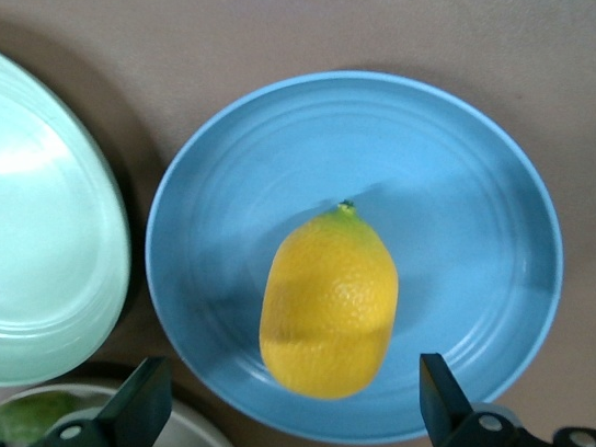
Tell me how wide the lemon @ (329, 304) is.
Roughly 5.6 cm
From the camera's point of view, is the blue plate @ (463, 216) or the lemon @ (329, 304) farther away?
The blue plate
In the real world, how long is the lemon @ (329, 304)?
Roughly 8.5 cm
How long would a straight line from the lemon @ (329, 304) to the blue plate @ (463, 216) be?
Roughly 7.9 cm
